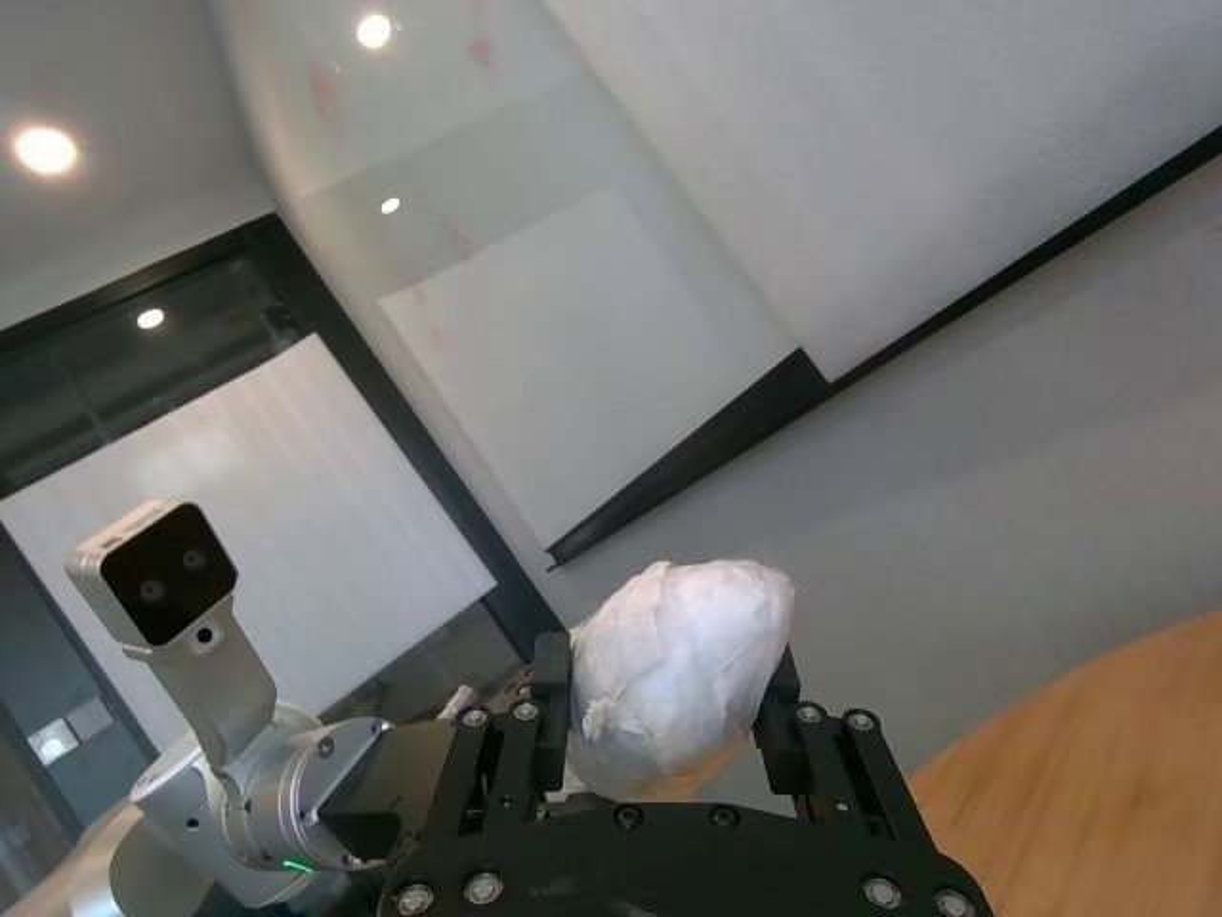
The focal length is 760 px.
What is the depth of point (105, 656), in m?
2.081
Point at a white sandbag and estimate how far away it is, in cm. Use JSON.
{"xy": [680, 650], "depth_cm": 14.6}
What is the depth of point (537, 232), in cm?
104.3
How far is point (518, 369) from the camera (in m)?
1.404
